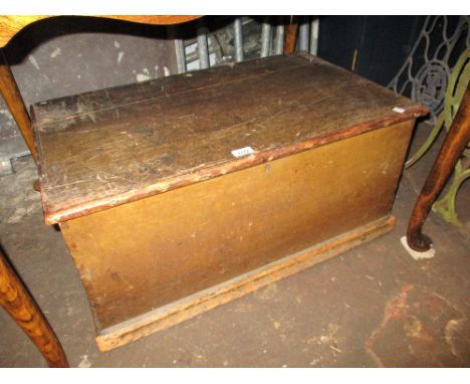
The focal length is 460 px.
<question>What depth would a depth sensor at the camera report for the wooden lid at (197, 129)?</question>
<answer>roughly 88.8 cm</answer>
<question>Using depth, how far is point (27, 234) from the wooden lid at (197, 129)?</question>
<answer>roughly 60.2 cm</answer>
<question>Which is farther from the spot the photo was taken from, point (27, 234) or point (457, 298)?</question>
<answer>point (27, 234)</answer>
<question>Distance of point (36, 285) relative to point (457, 298)?</question>
<answer>roughly 93.9 cm</answer>
